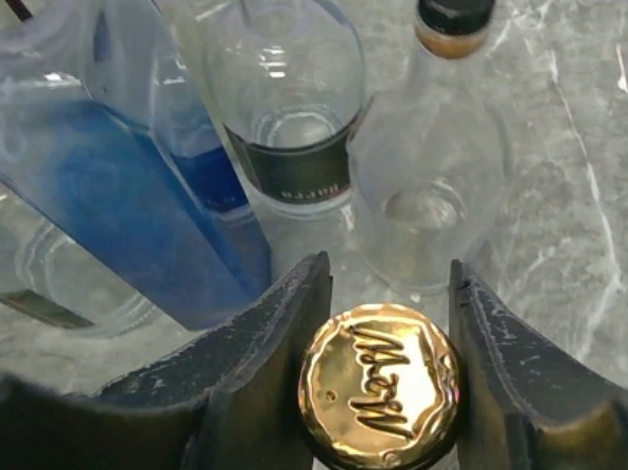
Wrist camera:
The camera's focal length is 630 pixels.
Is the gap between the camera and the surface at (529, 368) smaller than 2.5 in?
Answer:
No
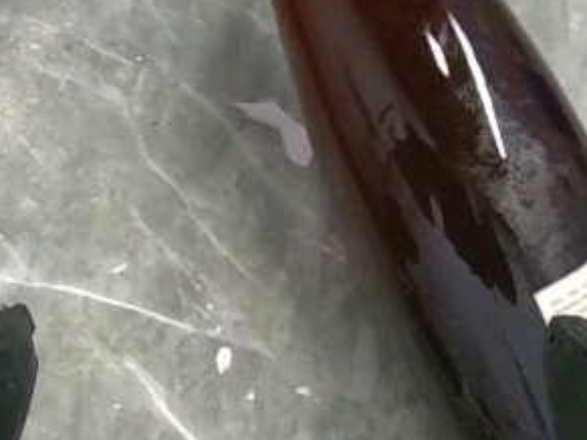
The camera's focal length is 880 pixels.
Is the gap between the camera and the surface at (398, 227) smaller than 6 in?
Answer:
No
